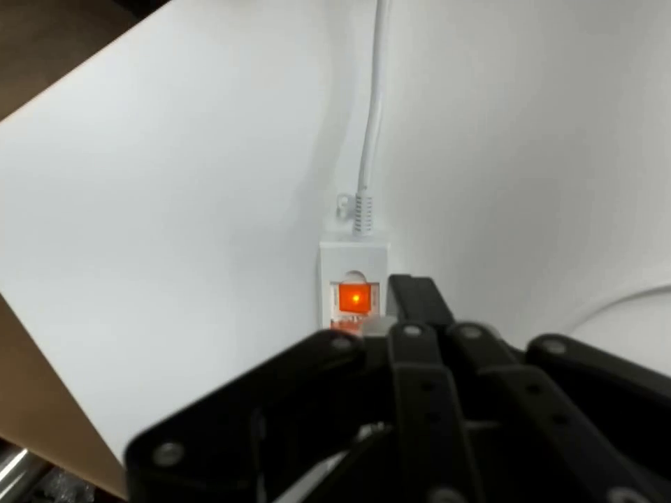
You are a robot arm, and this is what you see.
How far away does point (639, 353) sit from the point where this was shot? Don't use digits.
Thirty-seven centimetres.

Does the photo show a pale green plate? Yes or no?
No.

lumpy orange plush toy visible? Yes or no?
No.

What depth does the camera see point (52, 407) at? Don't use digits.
Eighty centimetres.

